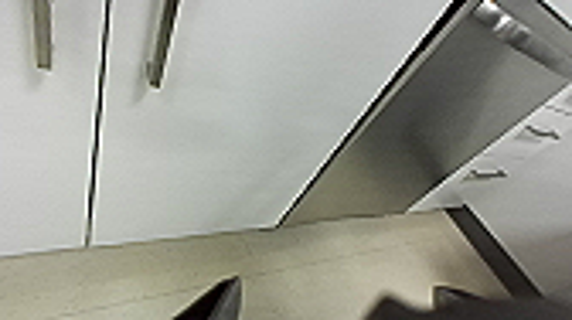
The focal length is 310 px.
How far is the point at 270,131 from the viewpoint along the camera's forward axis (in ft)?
1.925

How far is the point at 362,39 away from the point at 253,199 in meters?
0.446

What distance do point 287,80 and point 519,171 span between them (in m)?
1.331

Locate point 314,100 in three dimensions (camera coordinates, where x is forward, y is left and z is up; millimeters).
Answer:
(561, -53, 108)

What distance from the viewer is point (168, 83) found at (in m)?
0.432

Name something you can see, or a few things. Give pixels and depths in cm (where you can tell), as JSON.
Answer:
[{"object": "floor", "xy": [257, 263], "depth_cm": 91.7}, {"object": "dishwasher", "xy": [410, 144]}]

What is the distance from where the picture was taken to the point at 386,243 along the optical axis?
1237 mm

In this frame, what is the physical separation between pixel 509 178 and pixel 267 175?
1239mm

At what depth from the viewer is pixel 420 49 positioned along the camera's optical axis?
1.785ft

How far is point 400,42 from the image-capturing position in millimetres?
523

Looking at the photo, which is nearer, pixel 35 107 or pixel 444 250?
pixel 35 107

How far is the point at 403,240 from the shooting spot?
1305mm

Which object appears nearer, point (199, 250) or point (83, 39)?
point (83, 39)

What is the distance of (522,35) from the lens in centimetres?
51.4

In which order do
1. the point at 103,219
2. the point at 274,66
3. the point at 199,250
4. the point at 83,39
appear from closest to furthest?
the point at 83,39
the point at 274,66
the point at 103,219
the point at 199,250

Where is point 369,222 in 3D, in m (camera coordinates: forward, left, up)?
(1.280, -0.346, -0.262)

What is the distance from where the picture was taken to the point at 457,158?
1.015 meters

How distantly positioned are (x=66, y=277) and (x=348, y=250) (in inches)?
33.13
